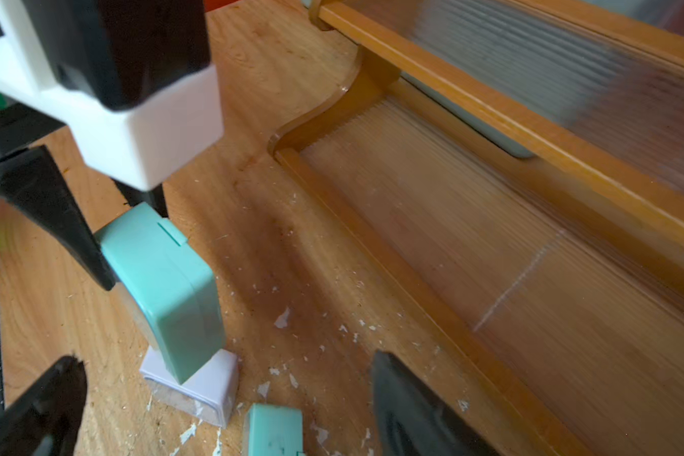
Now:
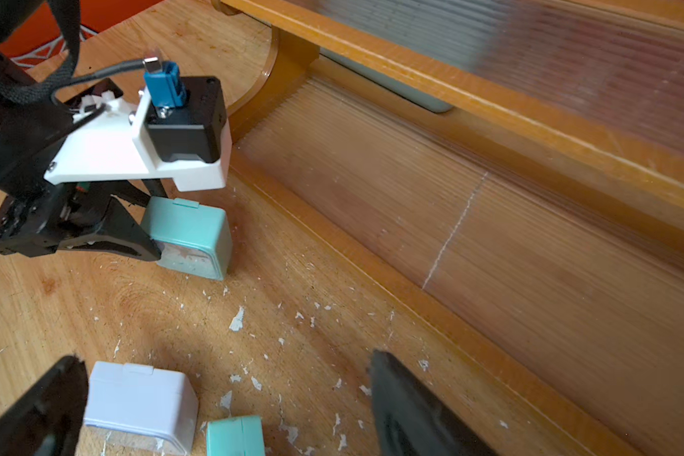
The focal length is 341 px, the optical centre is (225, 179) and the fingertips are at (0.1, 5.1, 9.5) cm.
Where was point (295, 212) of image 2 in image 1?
[353, 229]
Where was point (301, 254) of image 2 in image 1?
[352, 270]
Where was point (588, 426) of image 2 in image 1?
out of view
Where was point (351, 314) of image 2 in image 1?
[395, 339]
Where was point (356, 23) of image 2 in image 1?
[444, 54]
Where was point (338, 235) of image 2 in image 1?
[393, 260]
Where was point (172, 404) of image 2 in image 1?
[224, 376]
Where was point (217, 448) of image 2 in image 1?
[260, 427]
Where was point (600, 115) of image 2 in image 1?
out of view
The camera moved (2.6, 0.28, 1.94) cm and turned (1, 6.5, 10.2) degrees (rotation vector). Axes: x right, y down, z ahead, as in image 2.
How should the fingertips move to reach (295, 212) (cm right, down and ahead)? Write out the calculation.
Same point in image 1: (353, 229)
Lens distortion: small
Corrected for the turn = (353, 229) rotated by (-1, -6.5, -10.2) degrees = (318, 214)
Disparity in x = 318 - 295 = 23 px
Pixels from centre = 318 - 225 = 93 px
Depth = (focal length * move right - pixels from centre * move ahead) / disparity = (341 * 2.6 - 93 * 1.94) / 23 = (886.6 - 180.42) / 23 = 706.18 / 23 = 30.7 cm
Right of the camera ≈ 6.3 cm
Down from the camera ≈ 2.8 cm
Offset = (right, down, depth) - fingertips = (6.3, 2.8, 30.7) - (0.1, 5.1, 9.5) = (6.2, -2.3, 21.2) cm
Between the fingers? no
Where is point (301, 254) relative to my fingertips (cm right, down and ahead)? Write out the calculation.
Same point in image 1: (352, 270)
Lens distortion: small
Corrected for the turn = (352, 270) rotated by (-1, -6.5, -10.2) degrees = (324, 253)
Disparity in x = 324 - 301 = 23 px
Pixels from centre = 324 - 225 = 99 px
Depth = (focal length * move right - pixels from centre * move ahead) / disparity = (341 * 2.6 - 99 * 1.94) / 23 = (886.6 - 192.06) / 23 = 694.54 / 23 = 30.2 cm
Right of the camera ≈ 6.8 cm
Down from the camera ≈ 6.2 cm
Offset = (right, down, depth) - fingertips = (6.8, 6.2, 30.2) - (0.1, 5.1, 9.5) = (6.7, 1.1, 20.7) cm
Between the fingers? no
